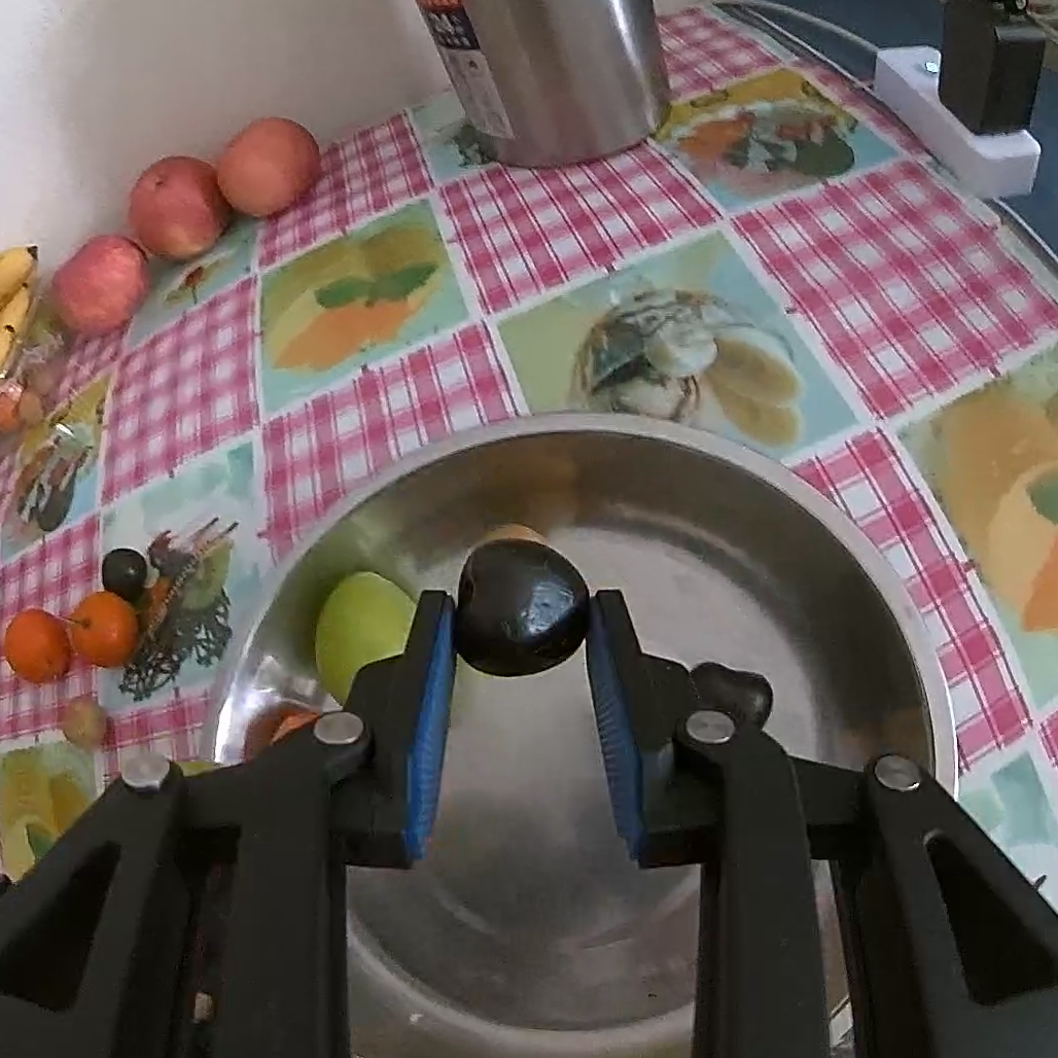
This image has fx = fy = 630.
nearer the camera, the steel bowl or the dark round fruit ... the dark round fruit
